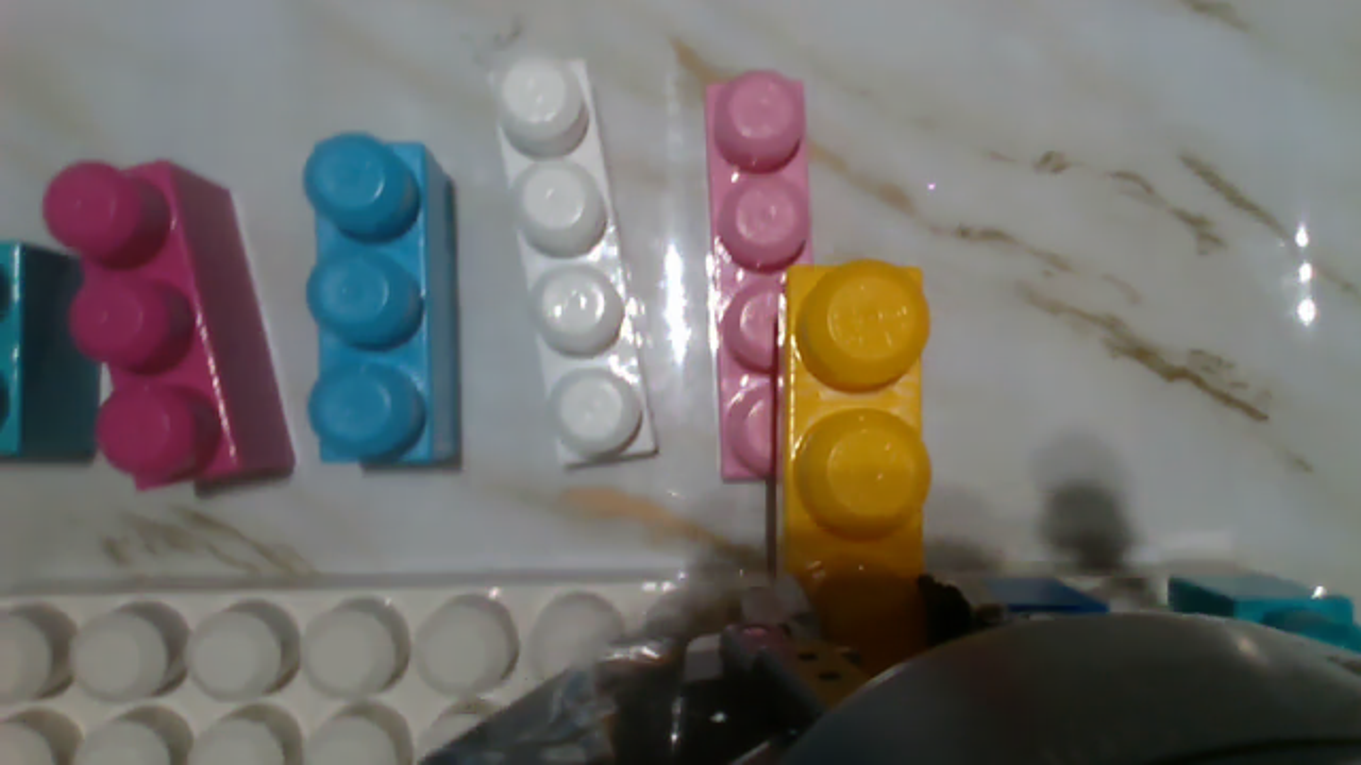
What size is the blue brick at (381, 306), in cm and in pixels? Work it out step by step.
Physical size ≈ 8.7 cm
Edges: (377, 140), (385, 461)
Size in pixels = √((385 - 377)² + (461 - 140)²) = 321 px
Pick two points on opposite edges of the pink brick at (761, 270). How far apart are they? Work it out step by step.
Physical size ≈ 11.7 cm
Edges: (754, 73), (770, 474)
Size in pixels = √((770 - 754)² + (474 - 73)²) = 401 px
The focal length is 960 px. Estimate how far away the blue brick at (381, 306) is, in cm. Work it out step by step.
Distance from the camera = focal length × physical size / size in pixels = 960 × 8.7 / 321 = 26.0 cm
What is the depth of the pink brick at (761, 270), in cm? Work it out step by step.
Distance from the camera = focal length × physical size / size in pixels = 960 × 11.7 / 401 = 28.0 cm
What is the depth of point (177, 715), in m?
0.29
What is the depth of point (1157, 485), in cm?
31.6
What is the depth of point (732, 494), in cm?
31.4
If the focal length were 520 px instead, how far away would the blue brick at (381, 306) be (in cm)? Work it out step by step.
Distance from the camera = focal length × physical size / size in pixels = 520 × 8.7 / 321 = 14.1 cm
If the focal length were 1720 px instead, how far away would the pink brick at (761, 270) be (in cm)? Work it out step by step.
Distance from the camera = focal length × physical size / size in pixels = 1720 × 11.7 / 401 = 50.2 cm
